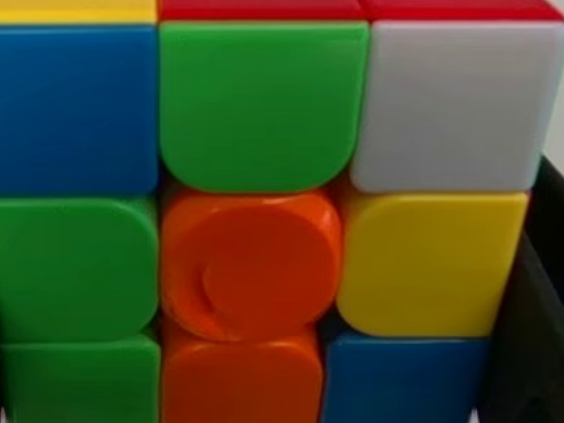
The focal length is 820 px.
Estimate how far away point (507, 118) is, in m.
0.082
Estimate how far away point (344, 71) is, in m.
0.079
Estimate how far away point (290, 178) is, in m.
0.085
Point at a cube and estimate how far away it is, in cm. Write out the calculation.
Location: (467, 30)
Edges: (366, 74), (560, 72)
Size in the image = sqrt((560 - 366)^2 + (74 - 72)^2) = 194 px
Real size ≈ 1.9 cm
Depth = focal length * real size / size in the image = 820 * 1.9 / 194 = 8.0 cm
